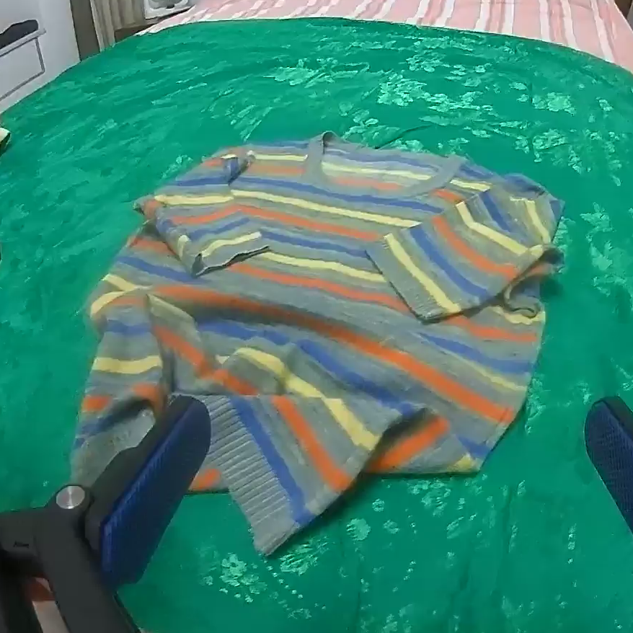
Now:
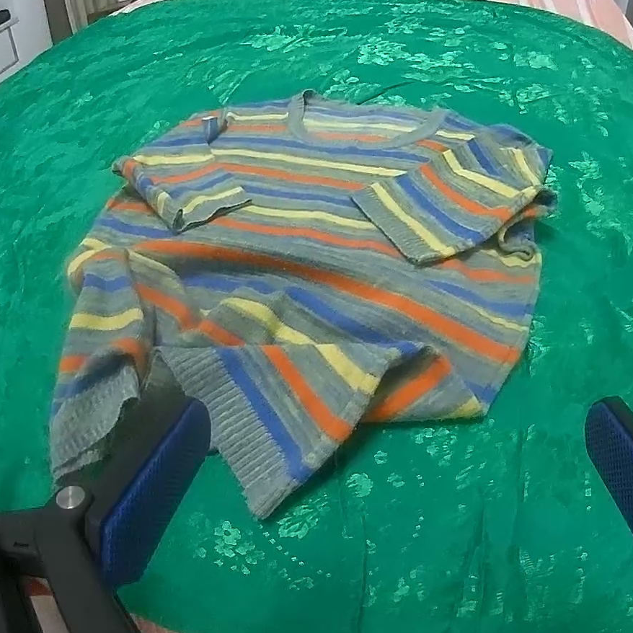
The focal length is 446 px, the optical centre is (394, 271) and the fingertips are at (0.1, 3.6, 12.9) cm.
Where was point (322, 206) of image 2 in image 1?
[336, 256]
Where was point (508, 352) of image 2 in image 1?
[504, 411]
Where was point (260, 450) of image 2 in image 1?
[267, 493]
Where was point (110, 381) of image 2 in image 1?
[130, 422]
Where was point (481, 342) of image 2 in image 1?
[479, 402]
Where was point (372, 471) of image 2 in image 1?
[370, 518]
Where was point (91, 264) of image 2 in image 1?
[114, 309]
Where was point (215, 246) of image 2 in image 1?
[231, 296]
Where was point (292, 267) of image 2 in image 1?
[305, 320]
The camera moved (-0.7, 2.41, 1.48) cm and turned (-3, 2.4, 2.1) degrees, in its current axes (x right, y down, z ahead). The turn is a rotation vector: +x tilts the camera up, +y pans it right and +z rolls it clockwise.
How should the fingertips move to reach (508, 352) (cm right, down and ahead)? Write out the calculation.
Match in image 1: (504, 411)
Lens distortion: too large to triangulate
Depth ≈ 26.4 cm
Right of the camera ≈ 7.0 cm
Down from the camera ≈ 4.9 cm
From the fingertips = (right, down, depth) - fingertips = (7.0, 4.9, 26.4) - (0.1, 3.6, 12.9) = (6.9, 1.3, 13.5) cm
If I closed now, would that point be between the fingertips? no
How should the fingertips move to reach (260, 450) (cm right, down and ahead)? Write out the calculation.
Match in image 1: (267, 493)
Lens distortion: too large to triangulate
Depth ≈ 21.8 cm
Right of the camera ≈ -7.2 cm
Down from the camera ≈ 9.6 cm
From the fingertips = (right, down, depth) - fingertips = (-7.2, 9.6, 21.8) - (0.1, 3.6, 12.9) = (-7.3, 6.0, 8.9) cm
If I closed now, would that point be between the fingertips? no
